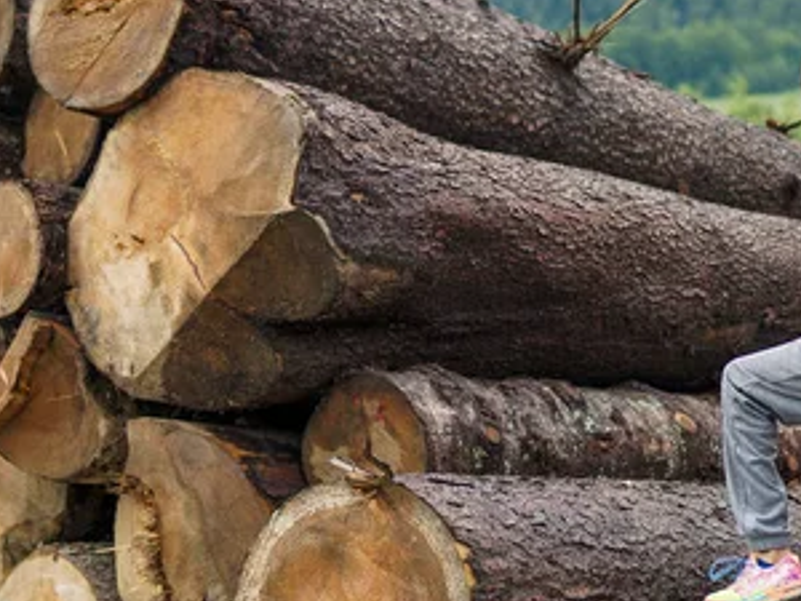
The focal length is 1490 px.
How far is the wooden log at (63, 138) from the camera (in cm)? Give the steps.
Opposite edges: (56, 100), (29, 179)
Physical size ~ 23.5 cm
Size in the image = sqrt((56 - 29)**2 + (179 - 100)**2) = 83 px
Depth = focal length * physical size / size in the image = 1490 * 23.5 / 83 = 421.9 cm
